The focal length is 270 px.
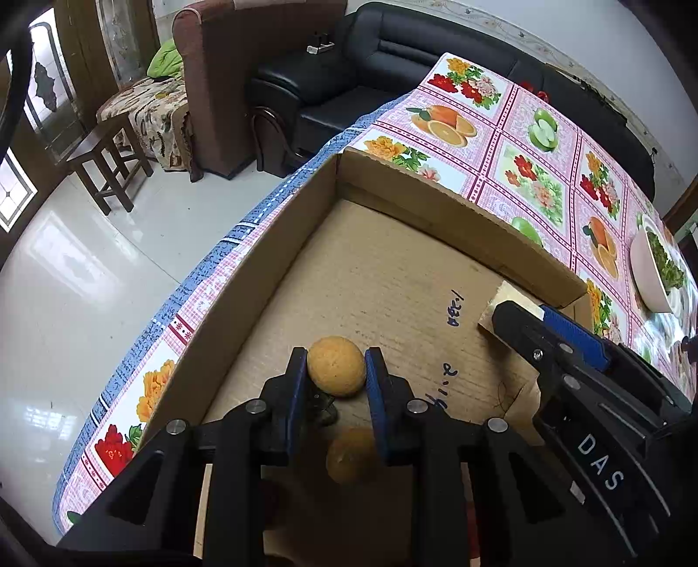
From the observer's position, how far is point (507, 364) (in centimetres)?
13.7

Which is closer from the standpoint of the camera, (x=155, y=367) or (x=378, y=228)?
(x=155, y=367)

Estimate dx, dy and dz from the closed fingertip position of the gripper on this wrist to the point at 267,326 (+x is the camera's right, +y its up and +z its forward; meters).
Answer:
(-0.035, 0.014, 0.006)

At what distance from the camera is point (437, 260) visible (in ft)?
0.534

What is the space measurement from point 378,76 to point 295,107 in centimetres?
46.1

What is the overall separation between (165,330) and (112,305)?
1.220 metres

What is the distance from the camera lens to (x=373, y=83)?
1.005m

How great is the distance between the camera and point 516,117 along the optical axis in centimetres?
24.4

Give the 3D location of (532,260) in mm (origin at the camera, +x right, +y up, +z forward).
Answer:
(129, 17, 141)

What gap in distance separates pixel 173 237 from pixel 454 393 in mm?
1296

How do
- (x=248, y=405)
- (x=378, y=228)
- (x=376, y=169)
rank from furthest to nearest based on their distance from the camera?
(x=378, y=228) > (x=376, y=169) > (x=248, y=405)

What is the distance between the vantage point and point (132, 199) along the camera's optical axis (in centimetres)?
118.6

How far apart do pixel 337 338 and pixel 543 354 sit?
0.292 feet

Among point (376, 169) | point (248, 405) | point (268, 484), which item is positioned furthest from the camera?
point (376, 169)

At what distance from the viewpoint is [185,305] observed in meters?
0.141

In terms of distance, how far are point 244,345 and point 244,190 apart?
1.260 metres

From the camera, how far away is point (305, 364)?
4.35 inches

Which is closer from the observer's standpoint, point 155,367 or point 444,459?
point 444,459

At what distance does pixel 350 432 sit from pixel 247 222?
0.145 m

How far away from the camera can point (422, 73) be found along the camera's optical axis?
0.878 meters

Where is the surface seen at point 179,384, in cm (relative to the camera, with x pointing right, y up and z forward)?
(-6.4, -4.0, 9.2)

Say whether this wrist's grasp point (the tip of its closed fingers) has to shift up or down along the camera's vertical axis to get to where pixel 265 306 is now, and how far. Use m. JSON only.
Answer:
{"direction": "up", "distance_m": 0.024}

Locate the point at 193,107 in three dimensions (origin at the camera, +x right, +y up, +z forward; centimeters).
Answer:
(-61.9, 77.7, 86.0)

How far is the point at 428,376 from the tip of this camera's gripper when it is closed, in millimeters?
51

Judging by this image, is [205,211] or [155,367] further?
[205,211]

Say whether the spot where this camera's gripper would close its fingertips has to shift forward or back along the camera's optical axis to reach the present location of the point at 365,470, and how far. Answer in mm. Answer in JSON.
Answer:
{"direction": "back", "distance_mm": 40}

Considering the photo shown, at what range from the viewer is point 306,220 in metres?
0.149
